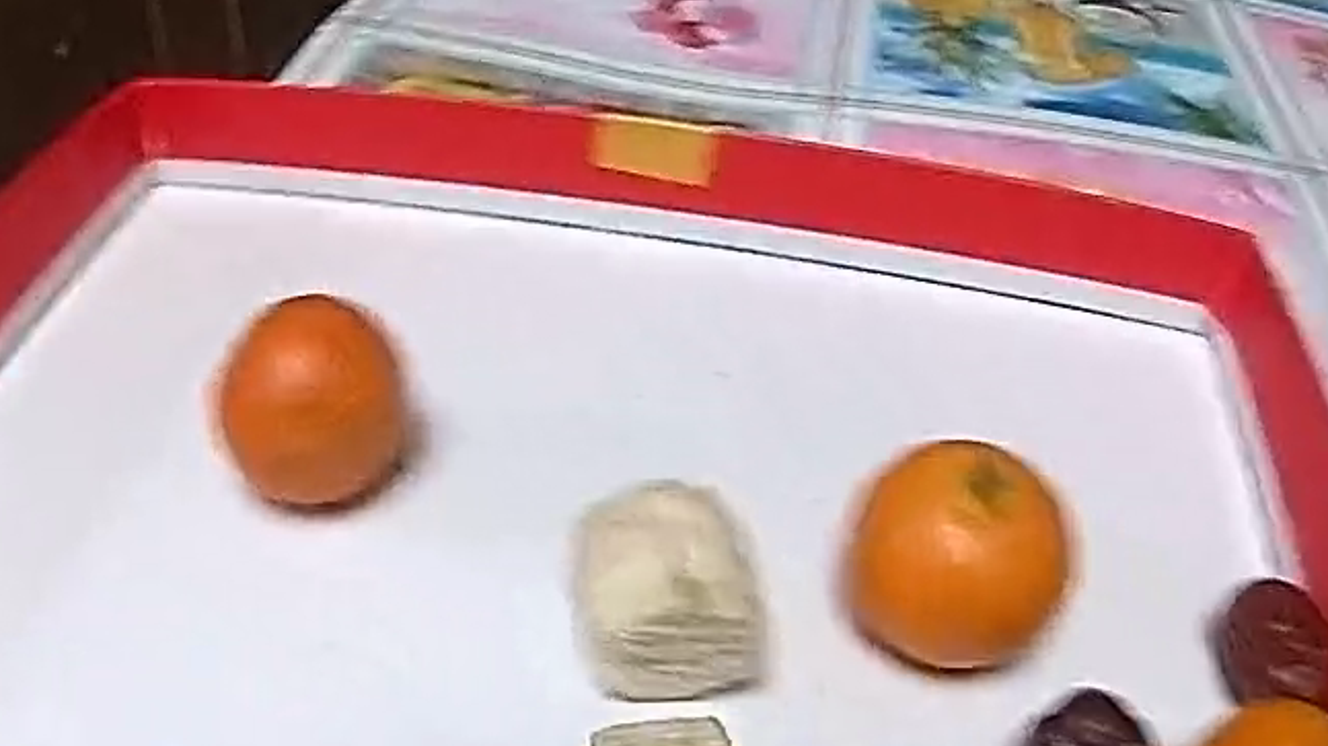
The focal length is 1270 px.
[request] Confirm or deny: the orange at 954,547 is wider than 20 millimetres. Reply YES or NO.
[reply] YES
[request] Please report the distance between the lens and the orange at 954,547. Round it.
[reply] 7 inches
